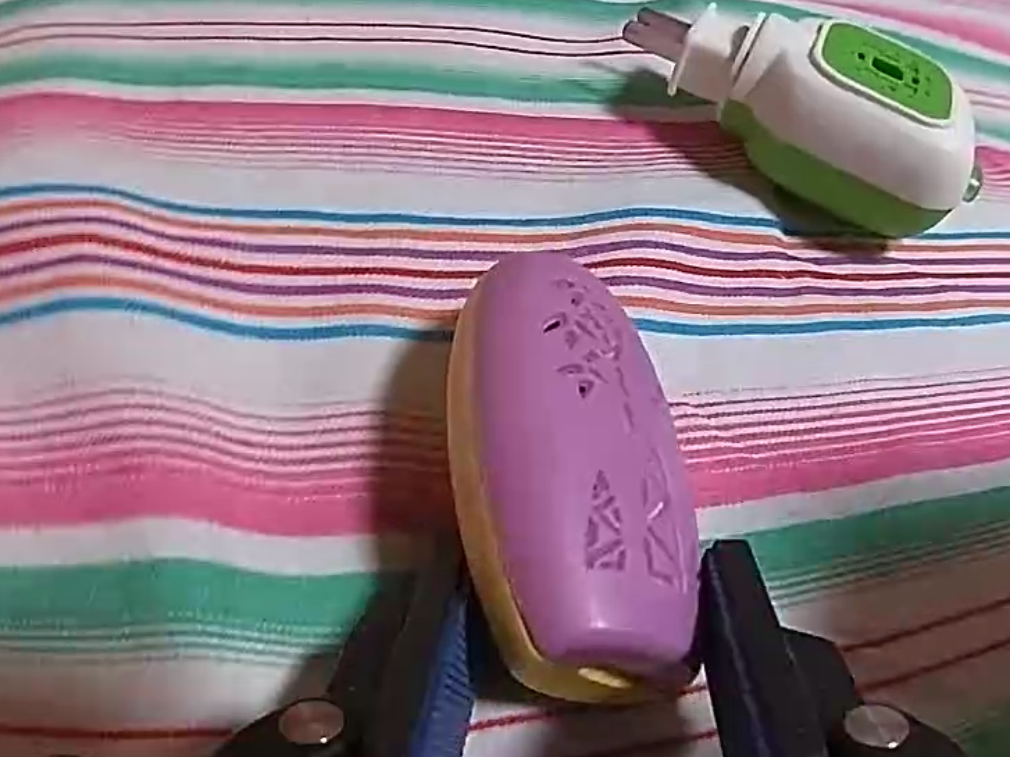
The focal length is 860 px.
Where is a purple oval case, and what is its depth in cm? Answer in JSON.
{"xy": [584, 460], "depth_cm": 11.2}
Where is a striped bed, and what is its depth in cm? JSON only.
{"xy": [53, 196], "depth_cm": 15.1}
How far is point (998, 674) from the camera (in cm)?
13.9
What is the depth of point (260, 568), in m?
0.119
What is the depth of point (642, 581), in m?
0.105
